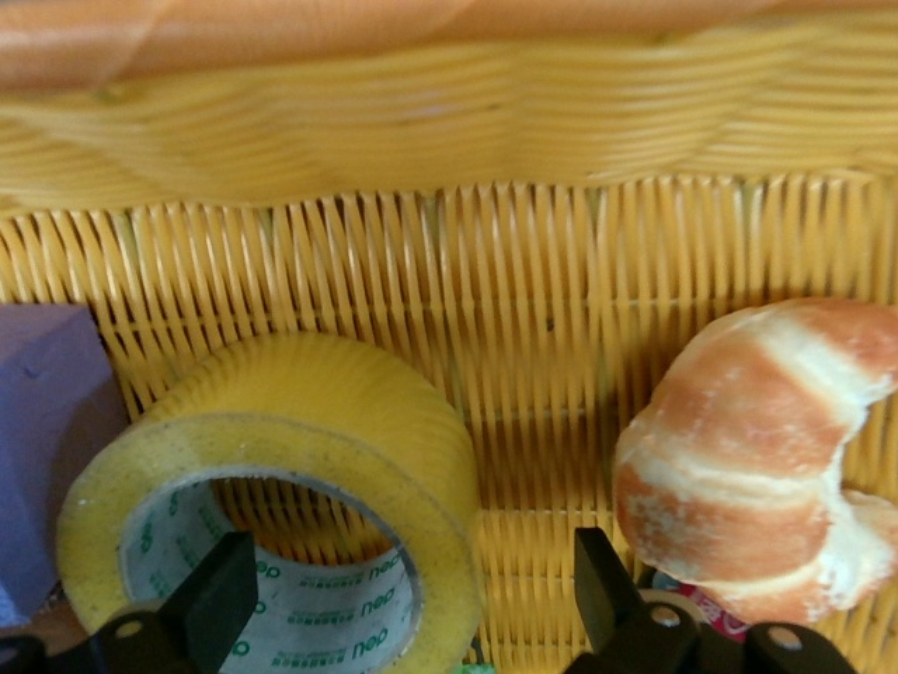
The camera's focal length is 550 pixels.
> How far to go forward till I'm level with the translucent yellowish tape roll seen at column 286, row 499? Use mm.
Roughly 28 mm ahead of the tips.
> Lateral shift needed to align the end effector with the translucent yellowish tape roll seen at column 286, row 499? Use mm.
Something like 47 mm to the left.
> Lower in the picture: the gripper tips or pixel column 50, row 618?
Pixel column 50, row 618 is lower in the picture.
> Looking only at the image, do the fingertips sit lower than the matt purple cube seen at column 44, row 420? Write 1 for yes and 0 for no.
1.
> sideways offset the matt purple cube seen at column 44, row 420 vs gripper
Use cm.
Close to 9.9 cm to the left.
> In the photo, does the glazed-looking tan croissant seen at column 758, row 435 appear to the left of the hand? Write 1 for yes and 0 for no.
0
